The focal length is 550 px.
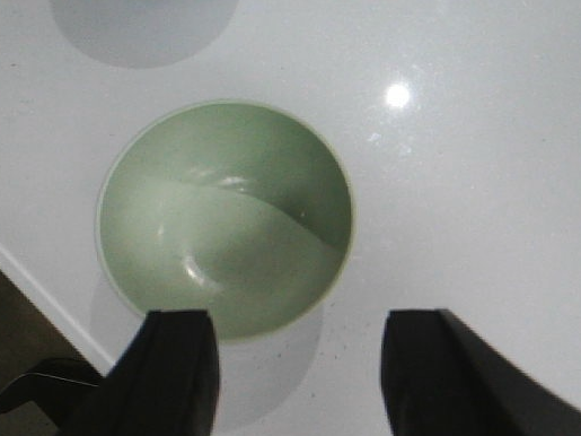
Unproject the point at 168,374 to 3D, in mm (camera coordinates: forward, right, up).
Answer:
(89, -19, -25)

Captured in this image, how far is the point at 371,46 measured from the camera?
0.39 metres

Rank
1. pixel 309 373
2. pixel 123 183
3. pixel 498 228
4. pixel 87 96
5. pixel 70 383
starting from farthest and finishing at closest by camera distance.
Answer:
pixel 70 383 > pixel 87 96 > pixel 498 228 > pixel 309 373 > pixel 123 183

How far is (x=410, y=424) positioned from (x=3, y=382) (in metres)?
1.17

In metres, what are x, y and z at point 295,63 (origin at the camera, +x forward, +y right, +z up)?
(0.381, 0.003, 0.106)

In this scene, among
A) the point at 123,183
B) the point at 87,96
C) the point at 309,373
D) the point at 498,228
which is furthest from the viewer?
the point at 87,96

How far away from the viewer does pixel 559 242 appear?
0.34 metres

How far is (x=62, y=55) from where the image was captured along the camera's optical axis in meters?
0.38

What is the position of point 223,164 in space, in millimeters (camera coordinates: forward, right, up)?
(327, -39, 32)

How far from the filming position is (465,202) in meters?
0.35

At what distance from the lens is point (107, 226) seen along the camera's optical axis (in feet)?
0.93

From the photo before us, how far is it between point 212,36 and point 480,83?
18.7 cm

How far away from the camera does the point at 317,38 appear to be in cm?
38.8

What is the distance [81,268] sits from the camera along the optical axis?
1.103ft

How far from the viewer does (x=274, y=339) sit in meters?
0.32

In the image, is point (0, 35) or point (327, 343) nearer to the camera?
point (327, 343)

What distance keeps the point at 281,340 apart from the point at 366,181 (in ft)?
0.37

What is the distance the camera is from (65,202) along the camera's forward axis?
1.144 feet

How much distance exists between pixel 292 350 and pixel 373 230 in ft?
0.29

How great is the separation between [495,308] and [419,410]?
0.878 ft

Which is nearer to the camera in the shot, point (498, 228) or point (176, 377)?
point (176, 377)

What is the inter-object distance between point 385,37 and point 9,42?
0.857 ft

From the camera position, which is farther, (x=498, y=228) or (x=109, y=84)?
(x=109, y=84)
